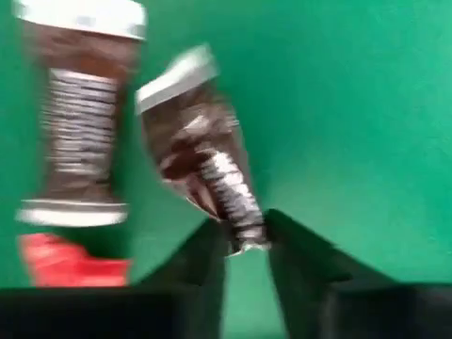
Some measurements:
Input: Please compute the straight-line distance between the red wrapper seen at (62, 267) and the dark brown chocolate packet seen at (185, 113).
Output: 72mm.
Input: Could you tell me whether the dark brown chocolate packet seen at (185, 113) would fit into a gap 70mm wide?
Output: Yes.
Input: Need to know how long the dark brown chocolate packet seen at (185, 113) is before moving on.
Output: 63mm.
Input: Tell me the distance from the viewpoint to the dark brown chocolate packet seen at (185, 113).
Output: 92mm.
